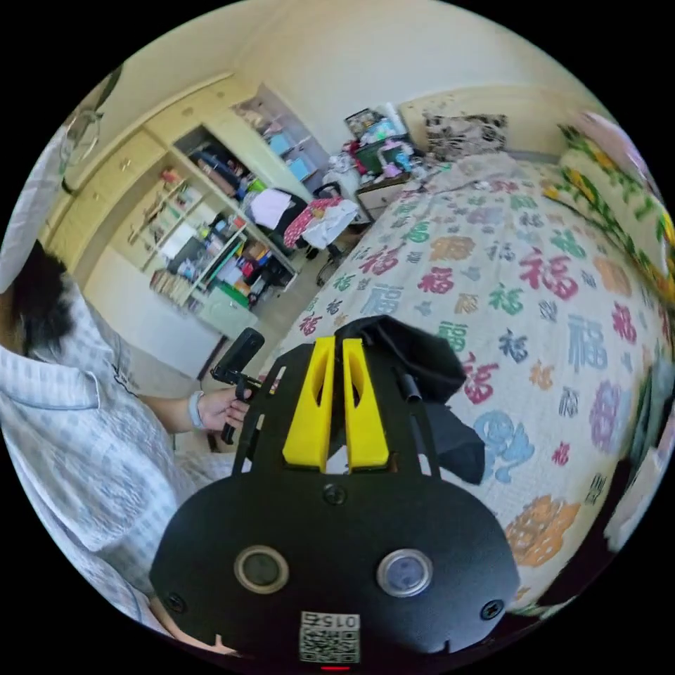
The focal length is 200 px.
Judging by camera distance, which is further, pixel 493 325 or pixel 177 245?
pixel 177 245

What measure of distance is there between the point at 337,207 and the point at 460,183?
84.7 centimetres

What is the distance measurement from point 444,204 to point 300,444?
116.6 centimetres

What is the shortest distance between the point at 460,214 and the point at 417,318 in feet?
2.013

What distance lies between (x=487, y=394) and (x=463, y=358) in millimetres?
104

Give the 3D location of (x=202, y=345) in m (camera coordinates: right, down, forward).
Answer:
(-1.837, 0.027, 2.325)

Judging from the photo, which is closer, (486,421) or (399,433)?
(399,433)

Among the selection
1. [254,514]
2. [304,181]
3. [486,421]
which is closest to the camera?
[254,514]

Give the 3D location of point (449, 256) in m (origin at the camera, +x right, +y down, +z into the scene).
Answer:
(0.396, -0.307, 0.599)

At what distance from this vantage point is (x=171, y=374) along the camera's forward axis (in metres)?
2.007

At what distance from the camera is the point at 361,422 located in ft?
0.229

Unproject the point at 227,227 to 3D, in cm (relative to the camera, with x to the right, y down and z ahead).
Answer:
(-121.7, -127.4, 175.9)

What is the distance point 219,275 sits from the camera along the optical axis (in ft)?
6.349

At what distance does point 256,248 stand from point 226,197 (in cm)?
65.1

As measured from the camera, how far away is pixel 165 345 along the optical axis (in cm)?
194.9

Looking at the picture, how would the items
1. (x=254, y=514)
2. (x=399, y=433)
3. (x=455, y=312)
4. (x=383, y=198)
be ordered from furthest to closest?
(x=383, y=198) → (x=455, y=312) → (x=399, y=433) → (x=254, y=514)

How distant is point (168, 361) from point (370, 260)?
2.722 meters

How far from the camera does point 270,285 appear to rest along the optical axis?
97.36 inches

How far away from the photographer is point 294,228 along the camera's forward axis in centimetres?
132.8

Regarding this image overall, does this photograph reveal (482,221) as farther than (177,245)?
No

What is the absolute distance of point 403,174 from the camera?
1173 millimetres

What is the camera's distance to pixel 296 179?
178.6cm

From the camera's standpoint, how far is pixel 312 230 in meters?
1.197
